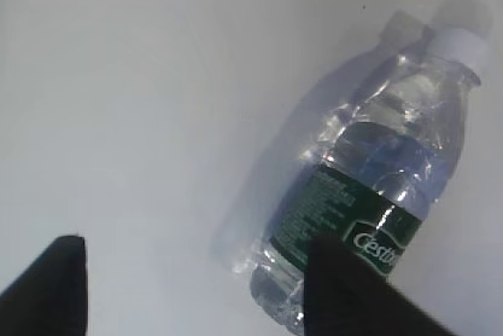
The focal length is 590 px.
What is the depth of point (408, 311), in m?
0.089
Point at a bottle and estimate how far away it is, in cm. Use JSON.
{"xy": [382, 158], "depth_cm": 29.6}
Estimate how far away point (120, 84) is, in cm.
35.1
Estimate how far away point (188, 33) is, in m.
0.348
